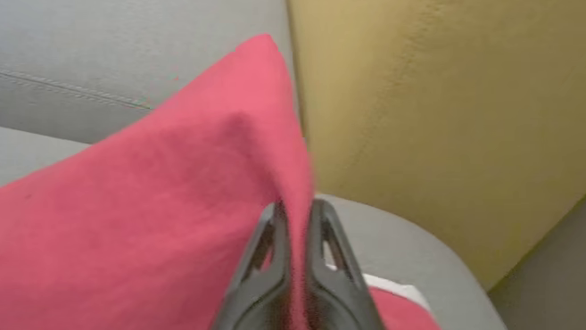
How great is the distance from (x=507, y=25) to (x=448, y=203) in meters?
0.188

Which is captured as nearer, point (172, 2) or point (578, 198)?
point (578, 198)

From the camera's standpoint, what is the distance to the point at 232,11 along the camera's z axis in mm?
634

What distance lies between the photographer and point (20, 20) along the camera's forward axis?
0.439m

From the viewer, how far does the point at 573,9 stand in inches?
13.67

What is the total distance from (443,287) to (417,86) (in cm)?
17.9

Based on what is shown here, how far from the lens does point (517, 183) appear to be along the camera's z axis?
17.83 inches

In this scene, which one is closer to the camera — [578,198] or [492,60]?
[492,60]

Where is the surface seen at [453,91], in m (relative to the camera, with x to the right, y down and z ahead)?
(0.142, -0.065, 0.391)

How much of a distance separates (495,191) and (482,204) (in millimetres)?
20

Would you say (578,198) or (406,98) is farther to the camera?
(578,198)

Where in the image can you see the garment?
(78, 288)

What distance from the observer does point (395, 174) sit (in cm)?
44.5

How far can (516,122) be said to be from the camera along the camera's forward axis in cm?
40.8

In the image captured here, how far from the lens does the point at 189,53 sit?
495mm

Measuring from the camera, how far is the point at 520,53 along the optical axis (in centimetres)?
36.8

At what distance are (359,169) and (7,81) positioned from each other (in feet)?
1.135

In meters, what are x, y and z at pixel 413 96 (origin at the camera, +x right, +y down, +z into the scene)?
(0.110, -0.062, 0.403)
